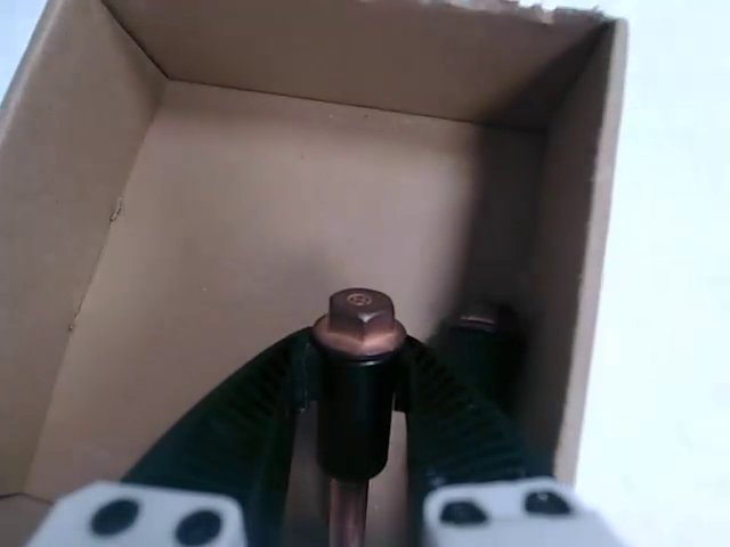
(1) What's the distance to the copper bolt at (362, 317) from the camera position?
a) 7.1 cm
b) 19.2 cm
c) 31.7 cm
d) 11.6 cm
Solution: d) 11.6 cm
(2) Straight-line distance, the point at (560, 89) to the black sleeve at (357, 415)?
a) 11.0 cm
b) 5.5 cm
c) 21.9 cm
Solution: a) 11.0 cm
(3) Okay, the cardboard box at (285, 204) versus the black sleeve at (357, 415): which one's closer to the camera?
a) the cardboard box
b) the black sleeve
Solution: b) the black sleeve
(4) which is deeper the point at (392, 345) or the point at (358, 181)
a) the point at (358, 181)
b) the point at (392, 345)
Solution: a) the point at (358, 181)
